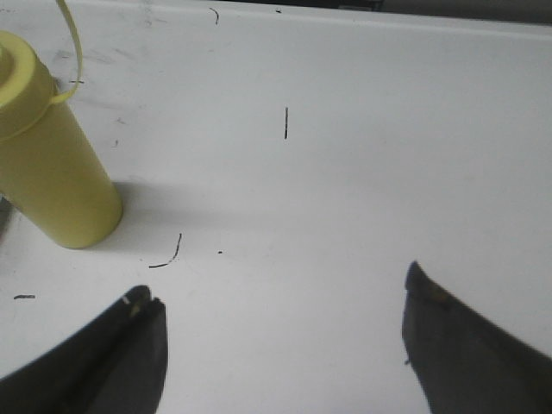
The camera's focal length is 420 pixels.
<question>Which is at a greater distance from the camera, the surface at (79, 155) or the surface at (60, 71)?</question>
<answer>The surface at (60, 71).</answer>
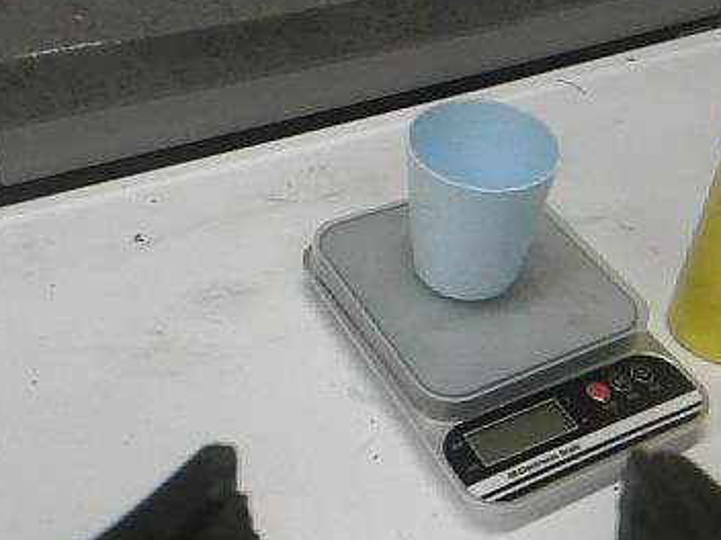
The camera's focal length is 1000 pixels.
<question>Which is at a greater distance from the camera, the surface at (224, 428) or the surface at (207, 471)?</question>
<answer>The surface at (224, 428).</answer>
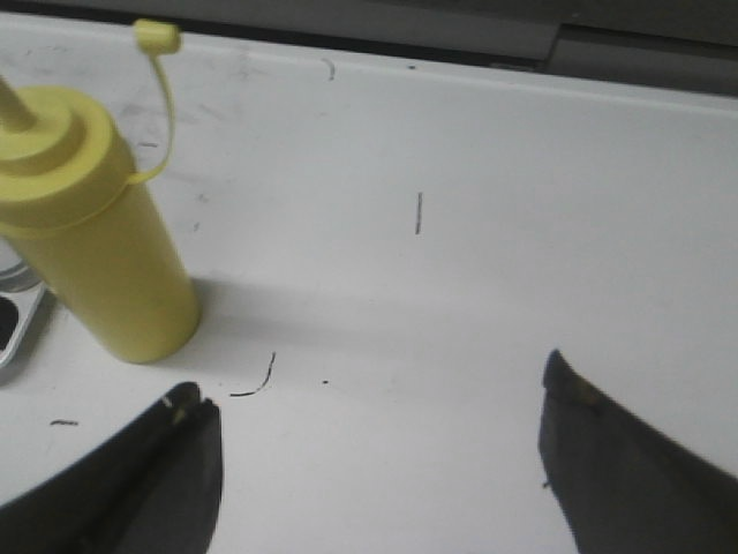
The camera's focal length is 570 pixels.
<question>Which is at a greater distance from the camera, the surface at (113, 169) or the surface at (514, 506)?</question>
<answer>The surface at (514, 506).</answer>
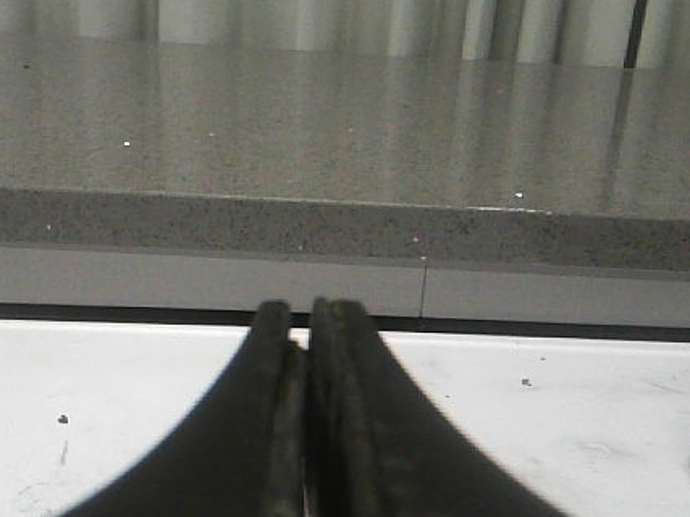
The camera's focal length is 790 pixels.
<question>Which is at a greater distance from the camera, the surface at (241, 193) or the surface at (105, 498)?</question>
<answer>The surface at (241, 193).</answer>
